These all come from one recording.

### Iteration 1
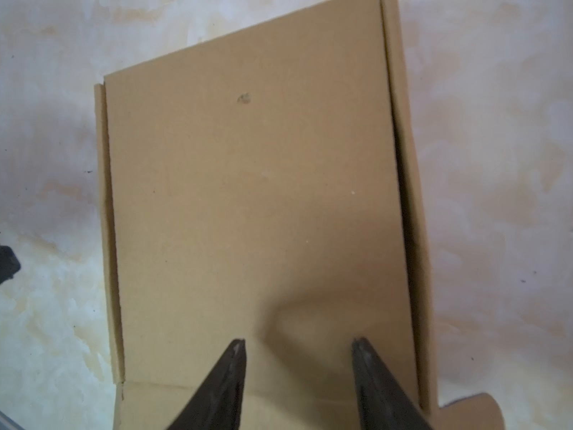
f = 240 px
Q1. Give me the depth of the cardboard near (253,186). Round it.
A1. 0.11 metres

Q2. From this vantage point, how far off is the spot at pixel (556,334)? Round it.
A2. 0.11 metres

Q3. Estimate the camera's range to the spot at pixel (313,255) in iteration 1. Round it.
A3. 0.10 metres


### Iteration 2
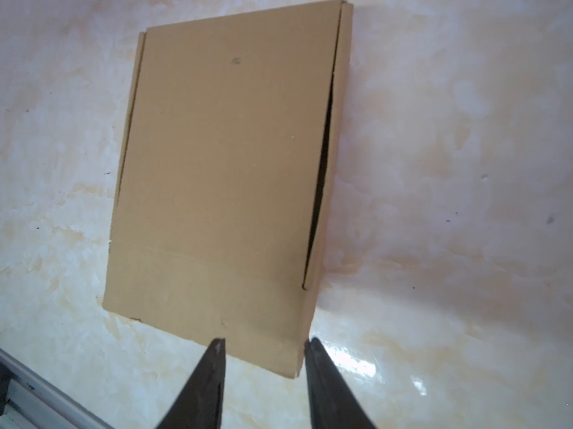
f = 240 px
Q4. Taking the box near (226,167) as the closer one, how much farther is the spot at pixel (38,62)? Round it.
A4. 0.13 metres


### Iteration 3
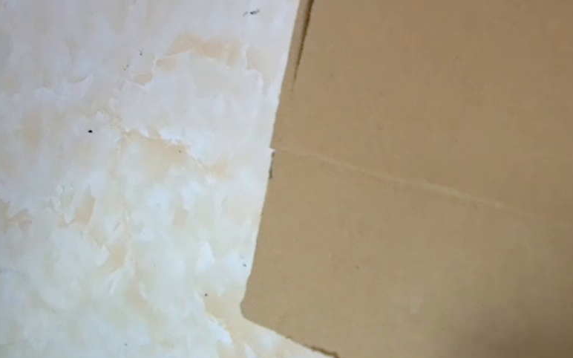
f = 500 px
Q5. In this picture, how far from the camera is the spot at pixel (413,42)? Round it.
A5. 0.13 metres


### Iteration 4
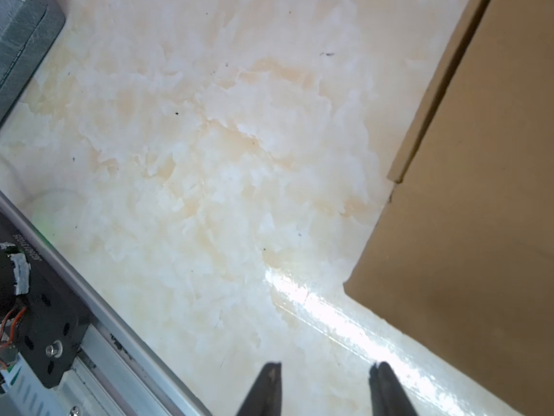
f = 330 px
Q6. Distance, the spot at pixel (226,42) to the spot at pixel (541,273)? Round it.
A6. 0.23 metres


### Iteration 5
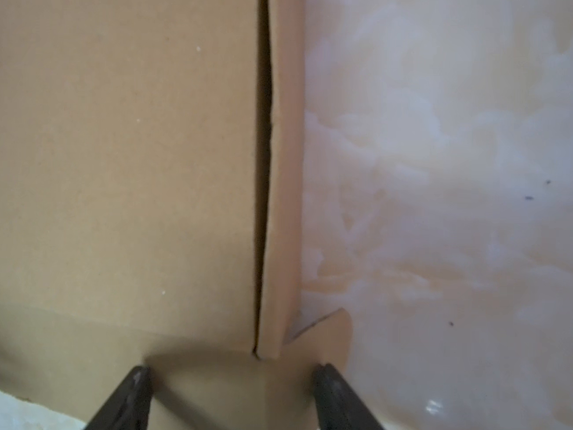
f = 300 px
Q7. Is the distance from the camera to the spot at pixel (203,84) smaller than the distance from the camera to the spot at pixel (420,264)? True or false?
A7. true

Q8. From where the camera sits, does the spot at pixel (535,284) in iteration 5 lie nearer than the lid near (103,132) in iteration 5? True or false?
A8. false

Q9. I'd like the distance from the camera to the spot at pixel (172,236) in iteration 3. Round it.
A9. 0.27 metres

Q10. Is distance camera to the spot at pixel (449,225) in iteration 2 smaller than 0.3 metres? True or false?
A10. true

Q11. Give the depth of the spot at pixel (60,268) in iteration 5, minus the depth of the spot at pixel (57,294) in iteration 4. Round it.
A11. -0.21 metres

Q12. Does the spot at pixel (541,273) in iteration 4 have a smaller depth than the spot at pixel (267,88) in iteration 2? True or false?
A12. true

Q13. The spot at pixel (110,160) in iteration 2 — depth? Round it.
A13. 0.24 metres

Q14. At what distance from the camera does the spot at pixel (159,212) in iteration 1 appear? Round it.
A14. 0.12 metres

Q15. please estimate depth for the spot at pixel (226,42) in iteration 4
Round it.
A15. 0.24 metres

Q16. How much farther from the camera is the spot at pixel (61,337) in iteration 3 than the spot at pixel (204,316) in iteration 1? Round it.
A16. 0.21 metres

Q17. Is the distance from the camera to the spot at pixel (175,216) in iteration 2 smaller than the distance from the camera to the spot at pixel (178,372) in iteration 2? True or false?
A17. true

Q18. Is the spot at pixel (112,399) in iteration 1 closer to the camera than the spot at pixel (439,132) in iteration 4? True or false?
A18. false

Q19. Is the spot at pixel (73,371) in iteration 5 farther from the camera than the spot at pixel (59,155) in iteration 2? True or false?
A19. false

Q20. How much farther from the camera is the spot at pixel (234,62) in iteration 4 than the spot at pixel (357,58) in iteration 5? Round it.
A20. 0.12 metres

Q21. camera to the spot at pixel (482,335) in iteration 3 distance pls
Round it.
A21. 0.11 metres

